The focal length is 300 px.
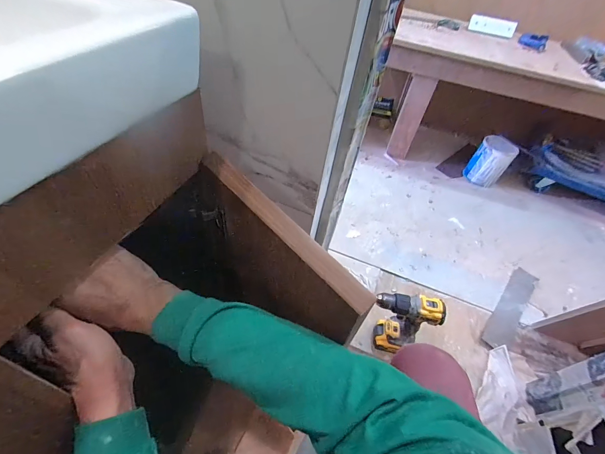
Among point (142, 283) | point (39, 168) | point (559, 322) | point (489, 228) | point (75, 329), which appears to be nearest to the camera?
point (39, 168)

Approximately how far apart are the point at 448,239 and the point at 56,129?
132.8 centimetres

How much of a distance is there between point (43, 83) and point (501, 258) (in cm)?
139.2

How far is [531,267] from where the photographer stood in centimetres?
125.6

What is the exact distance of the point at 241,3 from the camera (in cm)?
33.5

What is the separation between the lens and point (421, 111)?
1.421 metres

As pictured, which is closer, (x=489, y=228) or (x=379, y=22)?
(x=379, y=22)

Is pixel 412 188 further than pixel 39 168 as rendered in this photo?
Yes

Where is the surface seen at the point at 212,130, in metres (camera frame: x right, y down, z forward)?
(-0.140, -0.150, 0.460)

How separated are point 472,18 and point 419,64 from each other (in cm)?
41.2

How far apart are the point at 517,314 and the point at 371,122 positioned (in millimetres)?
1267

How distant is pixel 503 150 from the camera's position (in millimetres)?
1440

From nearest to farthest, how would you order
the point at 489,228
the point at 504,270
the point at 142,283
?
the point at 142,283, the point at 504,270, the point at 489,228

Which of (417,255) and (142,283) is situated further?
(417,255)

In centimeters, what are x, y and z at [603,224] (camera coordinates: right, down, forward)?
(145.6, -0.9, 143.4)

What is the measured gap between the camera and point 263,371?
276 mm

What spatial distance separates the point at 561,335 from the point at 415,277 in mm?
476

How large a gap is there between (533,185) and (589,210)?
0.257 m

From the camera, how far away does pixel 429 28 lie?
135.6 cm

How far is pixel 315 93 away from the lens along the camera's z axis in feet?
1.240

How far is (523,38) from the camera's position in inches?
59.19

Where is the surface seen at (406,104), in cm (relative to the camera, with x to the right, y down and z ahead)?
(51.5, -60.3, 146.8)

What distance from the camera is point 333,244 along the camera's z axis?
3.800 ft
